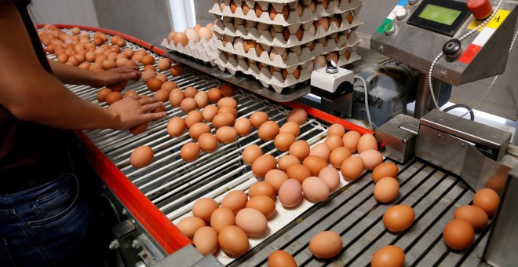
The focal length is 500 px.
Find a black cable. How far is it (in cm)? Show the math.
Pixel: (461, 106)
Edge pixels: (443, 109), (474, 114)
Span in the image = √((474 − 443)² + (114 − 109)²) = 31 px
True span ≈ 6.8 cm
Distance = focal length × true span ÷ span in the image = 500 × 6.8 ÷ 31 = 109.7 cm
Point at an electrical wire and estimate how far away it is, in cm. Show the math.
Pixel: (366, 100)
Edge pixels: (360, 76), (371, 129)
Span in the image = √((371 − 360)² + (129 − 76)²) = 54 px
True span ≈ 12.4 cm
Distance = focal length × true span ÷ span in the image = 500 × 12.4 ÷ 54 = 114.8 cm
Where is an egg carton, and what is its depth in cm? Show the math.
Pixel: (278, 32)
Edge pixels: (215, 34), (362, 23)
Span in the image = √((362 − 215)² + (34 − 23)²) = 147 px
True span ≈ 36.2 cm
Distance = focal length × true span ÷ span in the image = 500 × 36.2 ÷ 147 = 123.1 cm
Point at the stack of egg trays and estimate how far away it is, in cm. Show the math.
Pixel: (197, 49)
Edge pixels: (160, 44), (219, 53)
Span in the image = √((219 − 160)² + (53 − 44)²) = 60 px
True span ≈ 17.1 cm
Distance = focal length × true span ÷ span in the image = 500 × 17.1 ÷ 60 = 142.5 cm
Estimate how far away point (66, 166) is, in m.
1.081
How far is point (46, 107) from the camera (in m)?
0.912
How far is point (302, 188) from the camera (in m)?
0.964
